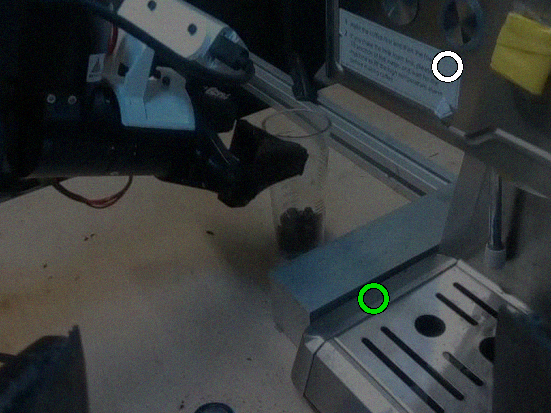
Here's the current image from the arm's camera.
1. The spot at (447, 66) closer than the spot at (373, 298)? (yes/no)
Yes
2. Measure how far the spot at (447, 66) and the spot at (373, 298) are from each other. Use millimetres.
216 millimeters
